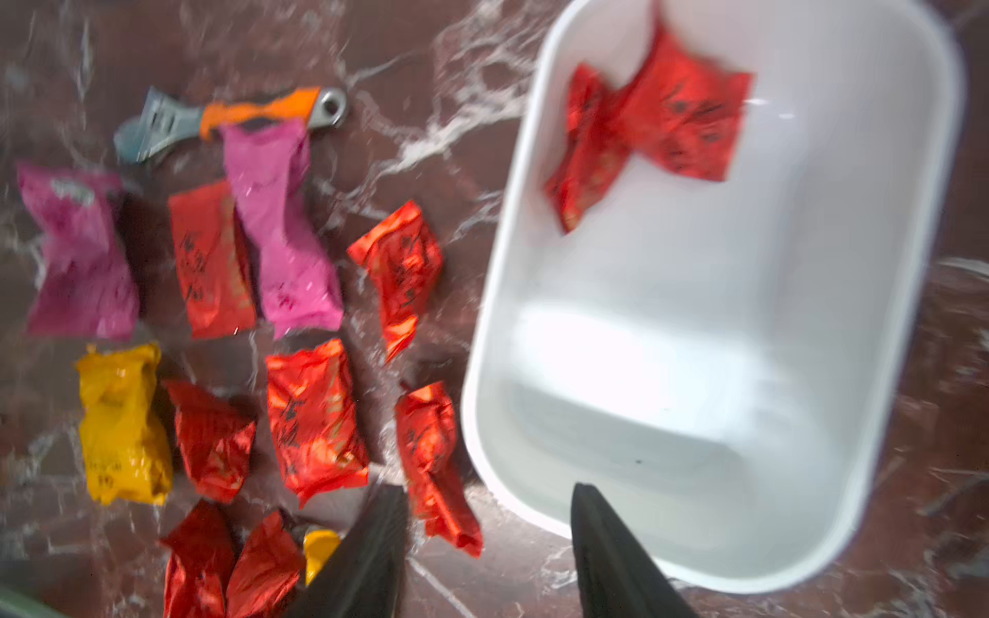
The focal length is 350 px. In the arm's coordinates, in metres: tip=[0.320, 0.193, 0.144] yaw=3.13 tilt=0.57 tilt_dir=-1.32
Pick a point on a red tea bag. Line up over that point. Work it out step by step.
Red tea bag: pixel (424, 410)
Going straight down, the gripper lands at: (520, 408)
Gap right in the image ≈ -0.056 m
Gap up in the image ≈ 0.001 m
Image right, in the arm's axes = (cos(yaw), sin(yaw)) = (cos(3.13), sin(3.13)) = (-1.000, 0.012)
Image up, in the arm's axes = (-sin(yaw), cos(yaw)) = (-0.012, -1.000)
Move = gap right × image right + gap up × image up = -0.056 × (-1.000, 0.012) + 0.001 × (-0.012, -1.000) = (0.056, -0.002) m
Goal = tip + move = (0.320, 0.193) + (0.056, -0.002) = (0.376, 0.191) m
Distance to move = √(0.056² + (-0.002)²) = 0.056 m
Lined up before moving (within 0.02 m)? 0.056 ≥ 0.02, so no
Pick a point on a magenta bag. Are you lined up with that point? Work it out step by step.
Magenta bag: pixel (87, 297)
Going straight down, the gripper lands at: (520, 408)
Gap right in the image ≈ -0.312 m
Gap up in the image ≈ 0.065 m
Image right, in the arm's axes = (cos(yaw), sin(yaw)) = (cos(3.13), sin(3.13)) = (-1.000, 0.012)
Image up, in the arm's axes = (-sin(yaw), cos(yaw)) = (-0.012, -1.000)
Move = gap right × image right + gap up × image up = -0.312 × (-1.000, 0.012) + 0.065 × (-0.012, -1.000) = (0.311, -0.069) m
Goal = tip + move = (0.320, 0.193) + (0.311, -0.069) = (0.631, 0.124) m
Distance to move = √(0.311² + (-0.069)²) = 0.319 m
Lined up (within 0.02 m)? 0.319 ≥ 0.02, so no
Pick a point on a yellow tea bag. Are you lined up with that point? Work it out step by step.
Yellow tea bag: pixel (125, 443)
Going straight down, the gripper lands at: (520, 408)
Gap right in the image ≈ -0.271 m
Gap up in the image ≈ -0.029 m
Image right, in the arm's axes = (cos(yaw), sin(yaw)) = (cos(3.13), sin(3.13)) = (-1.000, 0.012)
Image up, in the arm's axes = (-sin(yaw), cos(yaw)) = (-0.012, -1.000)
Move = gap right × image right + gap up × image up = -0.271 × (-1.000, 0.012) + (-0.029) × (-0.012, -1.000) = (0.271, 0.026) m
Goal = tip + move = (0.320, 0.193) + (0.271, 0.026) = (0.591, 0.219) m
Distance to move = √(0.271² + 0.026²) = 0.272 m
Lined up (within 0.02 m)? 0.272 ≥ 0.02, so no
